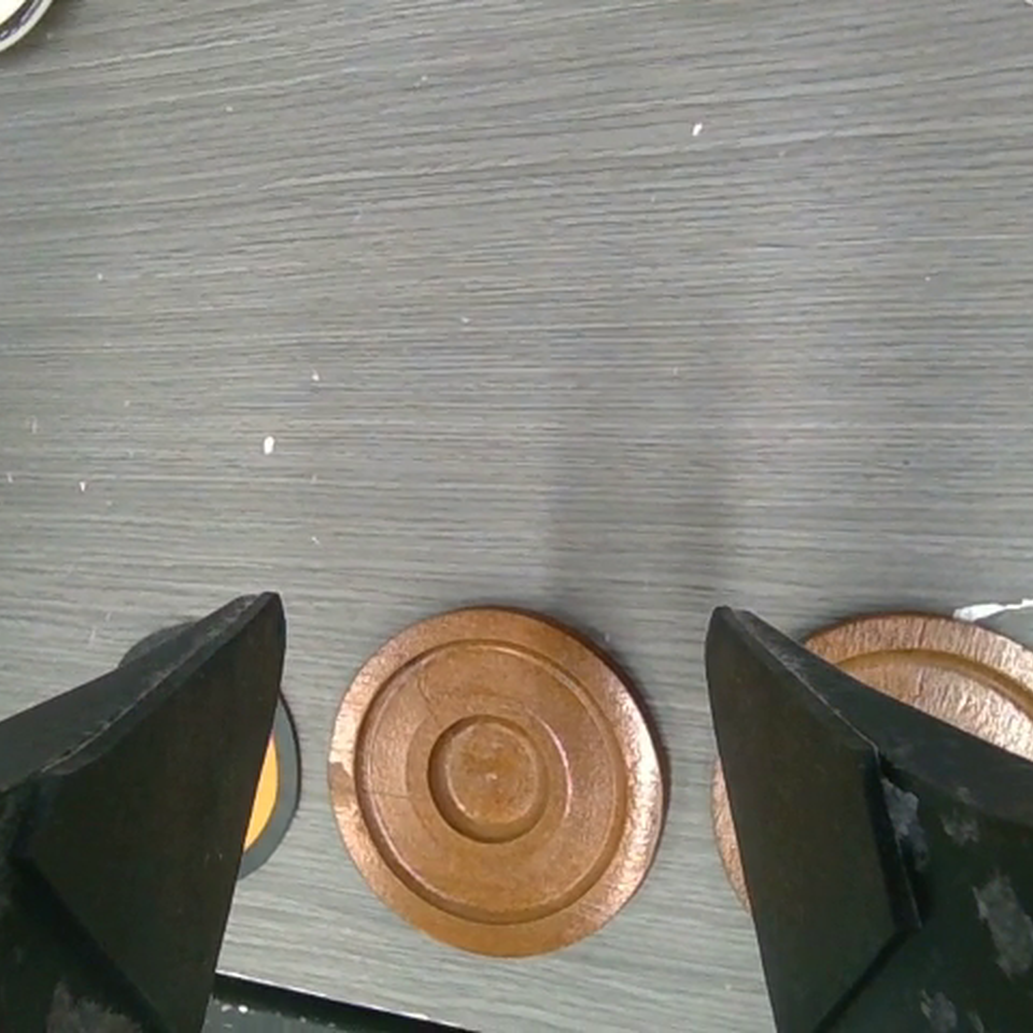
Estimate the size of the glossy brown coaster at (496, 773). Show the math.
Real span ≈ 10.7 cm
Edge pixels: (404, 634), (588, 932)
Span in pixels = √((588 − 404)² + (932 − 634)²) = 350 px
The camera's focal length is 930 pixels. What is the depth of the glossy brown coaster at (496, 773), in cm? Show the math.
Distance = focal length × real span / span in pixels = 930 × 10.7 / 350 = 28.4 cm
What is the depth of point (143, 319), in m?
0.34
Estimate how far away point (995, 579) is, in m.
0.26
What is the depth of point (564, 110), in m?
0.29
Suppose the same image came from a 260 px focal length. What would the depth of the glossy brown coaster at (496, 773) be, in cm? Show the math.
Distance = focal length × real span / span in pixels = 260 × 10.7 / 350 = 7.9 cm
